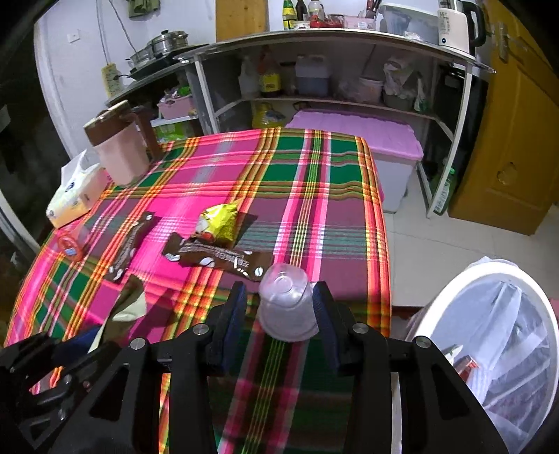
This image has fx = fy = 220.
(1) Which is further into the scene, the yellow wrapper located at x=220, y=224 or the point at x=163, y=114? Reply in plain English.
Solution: The point at x=163, y=114 is farther.
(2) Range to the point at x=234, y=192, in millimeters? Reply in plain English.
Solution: It's roughly 231 millimeters from the lens.
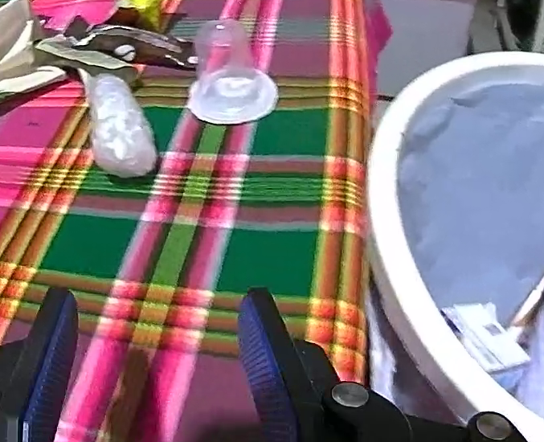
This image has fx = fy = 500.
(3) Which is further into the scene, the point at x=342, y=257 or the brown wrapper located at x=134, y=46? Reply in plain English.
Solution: The brown wrapper located at x=134, y=46 is farther.
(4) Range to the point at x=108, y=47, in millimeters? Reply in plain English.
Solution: It's roughly 275 millimeters from the lens.
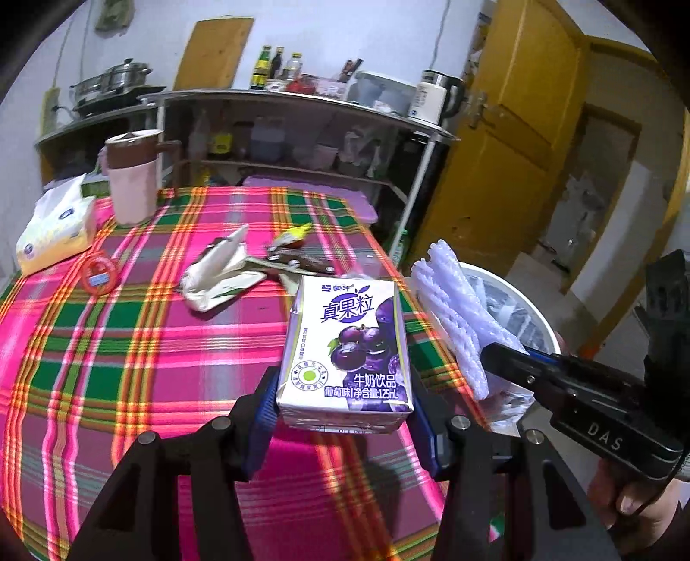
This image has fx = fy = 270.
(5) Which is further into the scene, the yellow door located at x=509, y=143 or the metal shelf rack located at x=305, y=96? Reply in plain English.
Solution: The yellow door is farther.
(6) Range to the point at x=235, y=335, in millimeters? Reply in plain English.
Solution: It's roughly 212 millimeters from the lens.
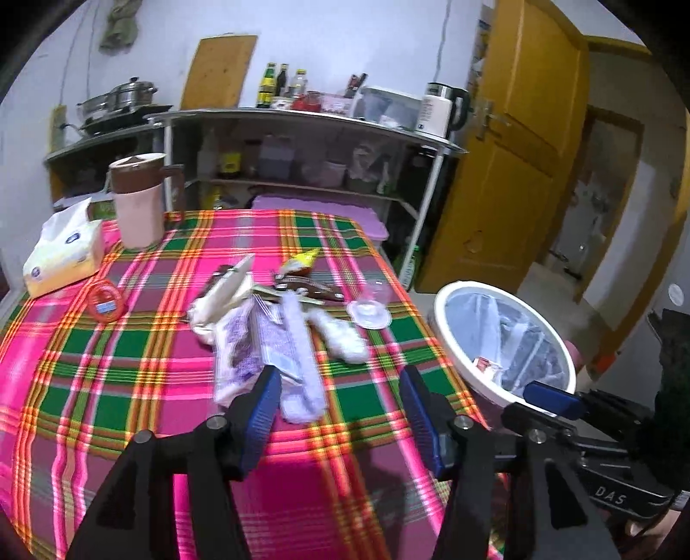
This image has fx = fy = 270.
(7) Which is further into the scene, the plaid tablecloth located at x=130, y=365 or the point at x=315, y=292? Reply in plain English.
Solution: The point at x=315, y=292 is farther.
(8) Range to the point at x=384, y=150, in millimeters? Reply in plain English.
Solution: It's roughly 1157 millimeters from the lens.
